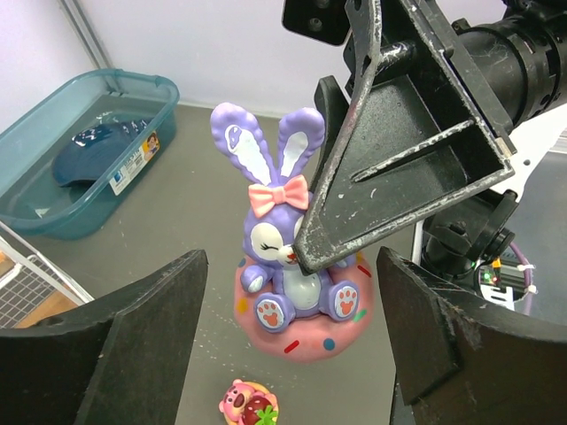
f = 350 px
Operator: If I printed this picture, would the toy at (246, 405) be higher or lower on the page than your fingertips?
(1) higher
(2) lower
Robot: 2
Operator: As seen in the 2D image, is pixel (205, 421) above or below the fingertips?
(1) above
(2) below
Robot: 2
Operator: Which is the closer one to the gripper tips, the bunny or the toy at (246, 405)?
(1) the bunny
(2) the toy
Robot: 1
